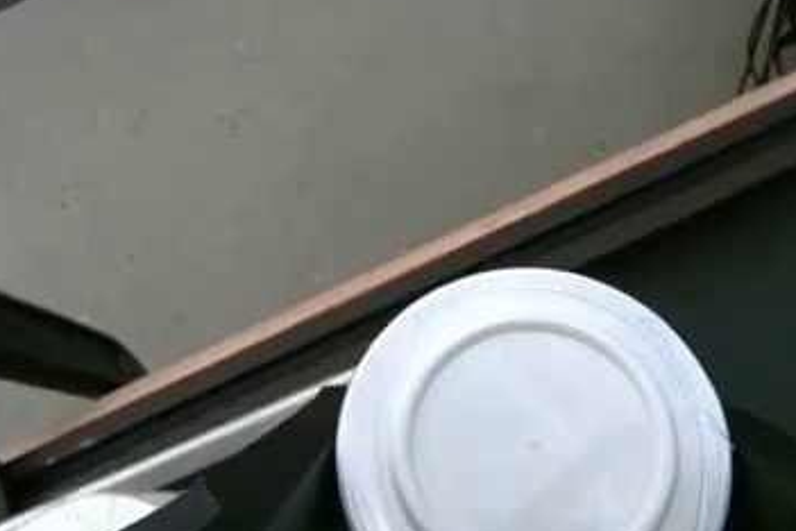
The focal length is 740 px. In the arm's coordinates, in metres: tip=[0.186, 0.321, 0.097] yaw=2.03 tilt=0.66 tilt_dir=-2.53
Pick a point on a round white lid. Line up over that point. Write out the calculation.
Round white lid: at (536, 457)
Where the gripper would land: (515, 436)
Error right in the image ~ 0.004 m
Error up in the image ~ -0.006 m
Image right, in the arm's axes = (cos(yaw), sin(yaw)) = (cos(2.03), sin(2.03)) = (-0.443, 0.896)
Image up, in the arm's axes = (-sin(yaw), cos(yaw)) = (-0.896, -0.443)
Move = error right * image right + error up * image up = 0.004 * (-0.443, 0.896) + (-0.006) * (-0.896, -0.443) = (0.004, 0.006) m
New position = tip + move = (0.186, 0.321) + (0.004, 0.006) = (0.190, 0.327) m
Distance to move = sqrt(0.004**2 + 0.006**2) = 0.007 m
Already lined up (within 0.02 m)? 0.007 < 0.02, so yes
